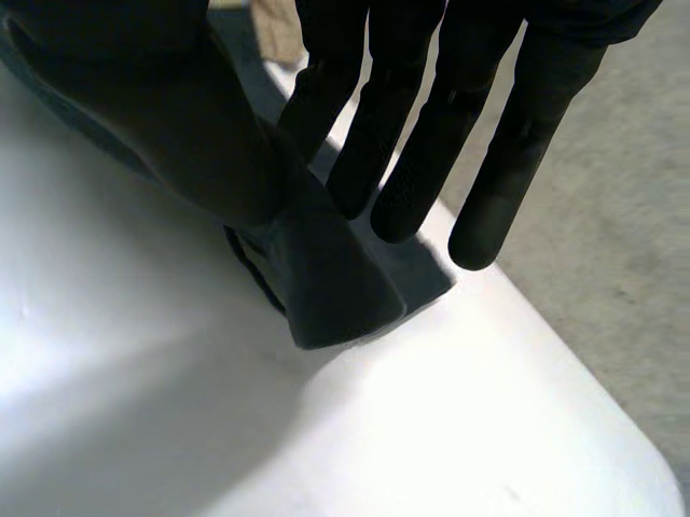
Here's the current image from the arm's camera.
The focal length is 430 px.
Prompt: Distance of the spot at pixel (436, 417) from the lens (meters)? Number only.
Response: 0.326

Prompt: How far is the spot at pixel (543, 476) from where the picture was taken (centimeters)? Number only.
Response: 36.9

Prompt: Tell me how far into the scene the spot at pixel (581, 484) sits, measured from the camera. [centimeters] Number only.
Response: 40.5

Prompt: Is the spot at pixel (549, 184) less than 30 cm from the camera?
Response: no

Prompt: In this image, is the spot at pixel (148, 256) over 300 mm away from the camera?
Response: no

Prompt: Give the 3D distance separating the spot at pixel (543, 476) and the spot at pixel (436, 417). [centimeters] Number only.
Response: 13.3

